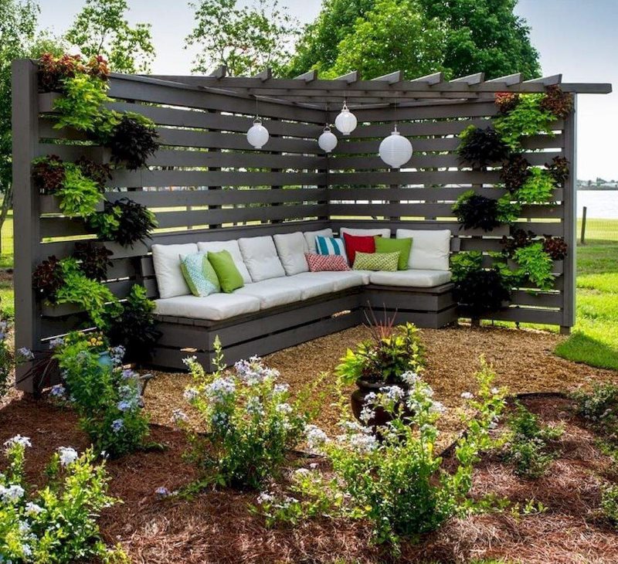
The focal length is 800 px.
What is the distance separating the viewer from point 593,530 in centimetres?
333

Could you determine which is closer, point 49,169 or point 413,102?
point 49,169

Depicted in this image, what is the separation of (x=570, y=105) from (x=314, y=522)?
20.1 ft

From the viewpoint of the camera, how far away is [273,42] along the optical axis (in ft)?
73.4

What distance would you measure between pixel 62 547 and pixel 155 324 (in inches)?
143

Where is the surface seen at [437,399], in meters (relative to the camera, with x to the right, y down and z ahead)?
(0.92, 0.85, 5.73)

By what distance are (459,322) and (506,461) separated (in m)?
5.24

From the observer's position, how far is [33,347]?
19.1 ft

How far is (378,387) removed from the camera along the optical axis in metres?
4.39

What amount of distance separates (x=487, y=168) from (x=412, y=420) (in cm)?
597

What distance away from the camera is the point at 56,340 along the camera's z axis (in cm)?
536

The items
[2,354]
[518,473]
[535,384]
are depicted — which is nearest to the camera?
[518,473]

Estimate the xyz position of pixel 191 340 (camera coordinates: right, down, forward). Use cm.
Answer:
(-95, 47, 641)

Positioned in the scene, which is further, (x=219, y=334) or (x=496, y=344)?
(x=496, y=344)

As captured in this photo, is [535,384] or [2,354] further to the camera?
[535,384]

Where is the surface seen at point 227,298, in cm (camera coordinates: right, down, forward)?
(-68, 14, 662)

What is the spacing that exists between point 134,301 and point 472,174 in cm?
430

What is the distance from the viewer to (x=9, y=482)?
3033 millimetres

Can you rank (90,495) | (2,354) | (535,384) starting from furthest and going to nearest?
(535,384) → (2,354) → (90,495)

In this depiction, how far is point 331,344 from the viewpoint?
7691 millimetres

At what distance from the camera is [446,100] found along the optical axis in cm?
905

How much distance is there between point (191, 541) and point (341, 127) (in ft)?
17.4

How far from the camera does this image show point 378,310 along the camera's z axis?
28.8 ft
